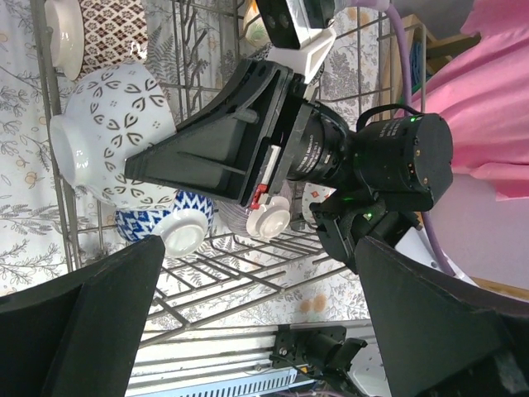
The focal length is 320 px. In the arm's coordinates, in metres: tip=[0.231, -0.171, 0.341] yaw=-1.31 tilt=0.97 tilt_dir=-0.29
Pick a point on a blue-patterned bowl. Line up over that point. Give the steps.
Blue-patterned bowl: at (161, 225)
Going straight down, the gripper lands at: (162, 214)
Error right in the image ≈ 0.017 m
Error up in the image ≈ -0.017 m
Image right, in the arm's axes = (cos(yaw), sin(yaw)) = (cos(-1.31), sin(-1.31)) = (0.258, -0.966)
Image up, in the arm's axes = (-sin(yaw), cos(yaw)) = (0.966, 0.258)
Move = error right × image right + error up × image up = 0.017 × (0.258, -0.966) + (-0.017) × (0.966, 0.258) = (-0.012, -0.021) m
New position = tip + move = (0.231, -0.171) + (-0.012, -0.021) = (0.219, -0.192) m
Length of the move = √((-0.012)² + (-0.021)²) = 0.024 m
Already lined up (within 0.02 m)? 0.024 ≥ 0.02, so no
